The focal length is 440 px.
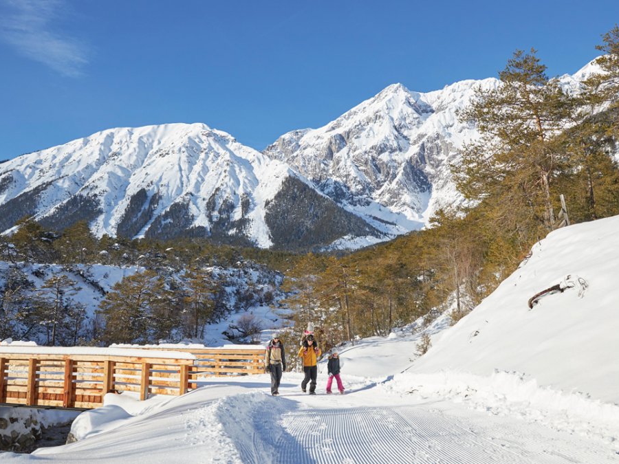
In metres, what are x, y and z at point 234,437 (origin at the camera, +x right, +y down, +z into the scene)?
(-0.87, 2.40, 5.18)

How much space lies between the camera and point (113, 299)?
43.7 m

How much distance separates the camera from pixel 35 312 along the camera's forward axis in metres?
44.4

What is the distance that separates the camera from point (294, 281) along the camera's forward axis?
3908 centimetres

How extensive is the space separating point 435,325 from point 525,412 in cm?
2793

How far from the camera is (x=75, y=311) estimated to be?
161 ft

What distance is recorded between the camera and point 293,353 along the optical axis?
34468mm

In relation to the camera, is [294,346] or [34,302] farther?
[34,302]

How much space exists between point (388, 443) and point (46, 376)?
1959cm

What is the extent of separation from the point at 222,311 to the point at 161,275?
13094 millimetres

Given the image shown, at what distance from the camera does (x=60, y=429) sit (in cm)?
1865

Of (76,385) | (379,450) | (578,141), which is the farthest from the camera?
(578,141)

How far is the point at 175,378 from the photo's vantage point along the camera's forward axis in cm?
1360

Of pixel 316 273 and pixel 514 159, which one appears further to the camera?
pixel 316 273

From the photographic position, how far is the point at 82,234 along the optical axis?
7697 cm

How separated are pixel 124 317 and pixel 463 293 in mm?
32083

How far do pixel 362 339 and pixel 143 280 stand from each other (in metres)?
23.6

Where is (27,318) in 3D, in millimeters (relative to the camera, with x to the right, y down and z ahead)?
(-27526, 8520, 44822)

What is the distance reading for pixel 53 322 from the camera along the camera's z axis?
42833mm

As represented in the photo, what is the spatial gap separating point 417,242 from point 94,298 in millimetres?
41336

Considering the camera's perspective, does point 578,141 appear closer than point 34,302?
Yes

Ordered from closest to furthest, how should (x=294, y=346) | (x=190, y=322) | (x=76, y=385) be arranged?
(x=76, y=385)
(x=294, y=346)
(x=190, y=322)

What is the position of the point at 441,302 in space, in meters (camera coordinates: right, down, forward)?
(11.52, 6.12, 37.71)
